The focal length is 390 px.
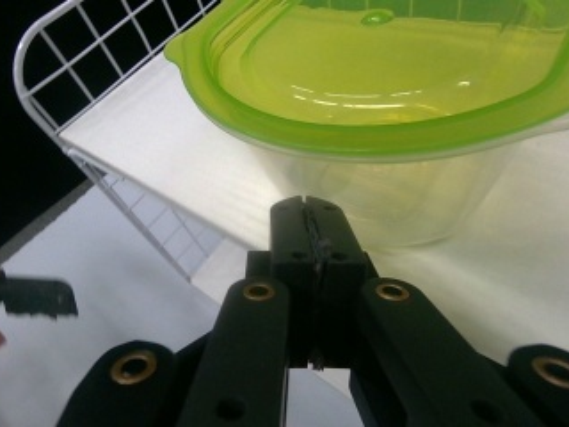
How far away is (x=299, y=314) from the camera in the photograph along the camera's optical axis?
81 millimetres

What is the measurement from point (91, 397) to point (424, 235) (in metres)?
0.121

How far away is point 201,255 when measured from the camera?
382 millimetres

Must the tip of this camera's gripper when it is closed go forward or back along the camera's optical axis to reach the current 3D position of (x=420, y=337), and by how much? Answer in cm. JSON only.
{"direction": "back", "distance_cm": 5.1}

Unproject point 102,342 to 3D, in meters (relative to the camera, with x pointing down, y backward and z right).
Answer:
(0.122, -0.356, -0.173)

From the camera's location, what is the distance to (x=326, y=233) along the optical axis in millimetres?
88

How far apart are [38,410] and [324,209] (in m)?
0.369

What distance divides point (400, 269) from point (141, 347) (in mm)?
97

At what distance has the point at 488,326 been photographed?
0.105m

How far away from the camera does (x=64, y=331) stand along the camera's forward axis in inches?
14.65

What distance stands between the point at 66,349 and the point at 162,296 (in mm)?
104

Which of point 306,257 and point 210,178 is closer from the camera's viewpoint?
point 306,257

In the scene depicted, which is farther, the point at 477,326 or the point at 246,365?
the point at 477,326

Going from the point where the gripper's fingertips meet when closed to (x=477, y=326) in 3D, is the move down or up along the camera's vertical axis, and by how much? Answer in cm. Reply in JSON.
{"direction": "down", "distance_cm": 2.4}

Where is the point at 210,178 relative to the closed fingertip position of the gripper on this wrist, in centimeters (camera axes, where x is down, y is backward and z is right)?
(-2.1, -5.4, -3.5)

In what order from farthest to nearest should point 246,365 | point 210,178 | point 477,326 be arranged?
1. point 210,178
2. point 477,326
3. point 246,365

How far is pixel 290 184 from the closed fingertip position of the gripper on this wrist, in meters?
0.039

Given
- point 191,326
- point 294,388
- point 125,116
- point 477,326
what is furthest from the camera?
point 191,326

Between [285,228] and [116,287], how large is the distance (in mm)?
354

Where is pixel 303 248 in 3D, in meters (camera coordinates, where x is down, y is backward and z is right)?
(0.007, -0.084, 0.004)

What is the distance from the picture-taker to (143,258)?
40.6cm

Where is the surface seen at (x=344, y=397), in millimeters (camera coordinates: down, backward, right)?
(136, -287, 44)

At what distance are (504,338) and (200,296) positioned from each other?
300 mm

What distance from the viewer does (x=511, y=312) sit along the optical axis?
0.354ft

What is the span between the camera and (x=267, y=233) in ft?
0.451

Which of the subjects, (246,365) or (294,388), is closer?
(246,365)

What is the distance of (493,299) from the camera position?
113 millimetres
